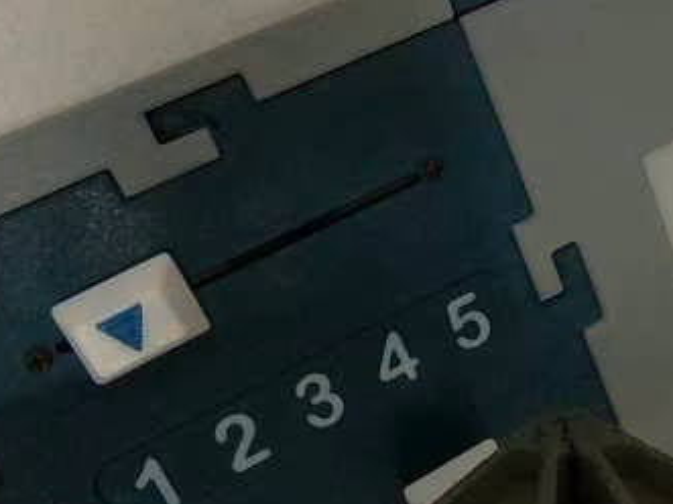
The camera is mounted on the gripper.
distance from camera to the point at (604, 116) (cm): 15.9
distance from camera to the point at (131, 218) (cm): 14.6
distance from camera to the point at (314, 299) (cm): 15.3
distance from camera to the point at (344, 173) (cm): 15.1
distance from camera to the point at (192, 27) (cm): 22.8
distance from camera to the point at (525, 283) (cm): 16.0
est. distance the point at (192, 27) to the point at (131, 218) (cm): 9.6
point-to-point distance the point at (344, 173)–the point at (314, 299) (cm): 2.2
